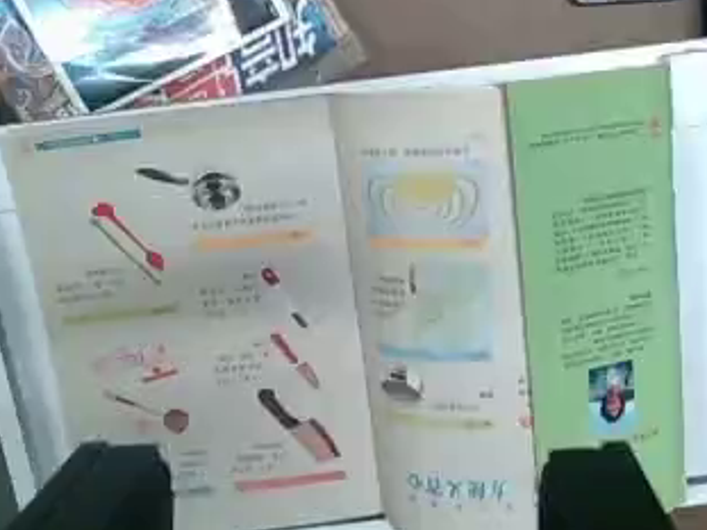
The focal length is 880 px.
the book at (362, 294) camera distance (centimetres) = 45.8
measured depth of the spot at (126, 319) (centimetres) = 47.9
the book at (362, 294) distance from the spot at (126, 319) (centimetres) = 12.7
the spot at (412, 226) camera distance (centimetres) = 42.7
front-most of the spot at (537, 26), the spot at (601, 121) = spot at (601, 121)
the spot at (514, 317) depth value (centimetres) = 43.0
